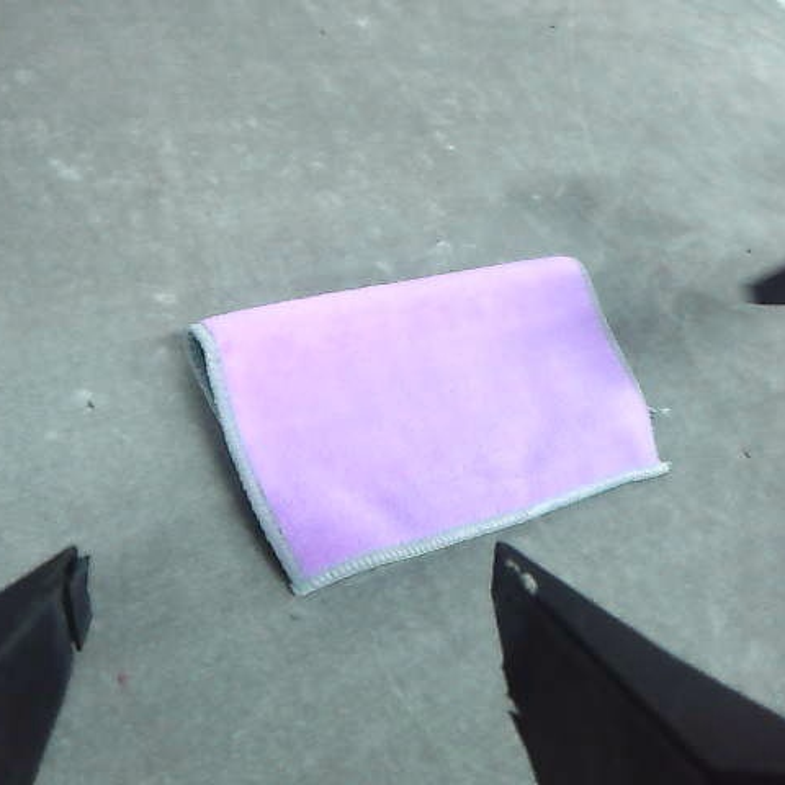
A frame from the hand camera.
- How far off is the cloth from whoever took this picture, in centimeters? Use a full sentence.
- From the viewpoint of this photo, the cloth is 35.3 cm away.
- To pick up the cloth, how wide is it across, in centimeters? Use a full sentence.
- The width of the cloth is 13.2 cm.
